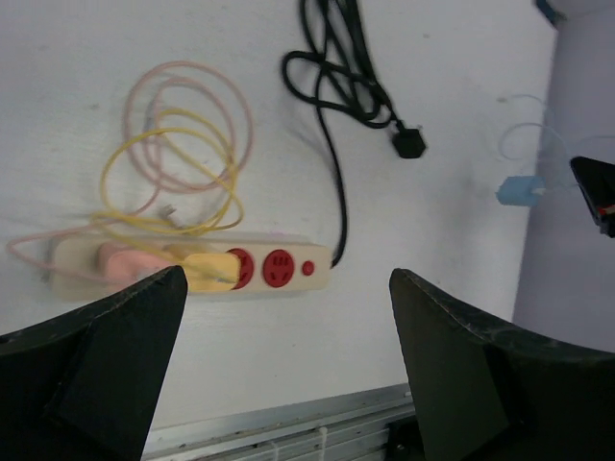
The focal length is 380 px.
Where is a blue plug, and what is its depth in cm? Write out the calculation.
Pixel: (520, 191)
Opposite edges: (520, 176), (520, 206)
Size in the image = 206 - 176 = 30 px
Real size ≈ 4.7 cm
Depth = focal length · real size / size in the image = 380 · 4.7 / 30 = 59.5 cm
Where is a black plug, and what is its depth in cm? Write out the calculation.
Pixel: (408, 143)
Opposite edges: (392, 136), (426, 149)
Size in the image = √((426 - 392)² + (149 - 136)²) = 36 px
Real size ≈ 4.5 cm
Depth = focal length · real size / size in the image = 380 · 4.5 / 36 = 47.5 cm
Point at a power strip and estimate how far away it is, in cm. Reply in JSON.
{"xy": [276, 263], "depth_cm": 35.7}
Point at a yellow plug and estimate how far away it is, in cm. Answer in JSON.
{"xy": [212, 273], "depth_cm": 26.9}
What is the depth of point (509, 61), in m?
0.64
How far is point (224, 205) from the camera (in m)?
0.35
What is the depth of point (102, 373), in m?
0.09
